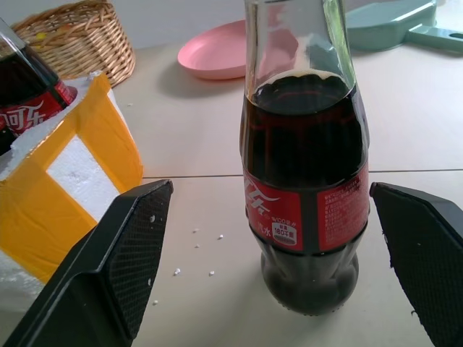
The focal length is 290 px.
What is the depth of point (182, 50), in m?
0.460
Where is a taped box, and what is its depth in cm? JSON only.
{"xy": [65, 170], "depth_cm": 18.5}
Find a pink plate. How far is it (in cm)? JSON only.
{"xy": [201, 52], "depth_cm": 46.0}
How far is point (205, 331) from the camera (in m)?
0.167
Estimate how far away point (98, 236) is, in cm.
6.4
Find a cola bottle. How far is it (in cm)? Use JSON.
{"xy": [304, 131], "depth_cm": 9.1}
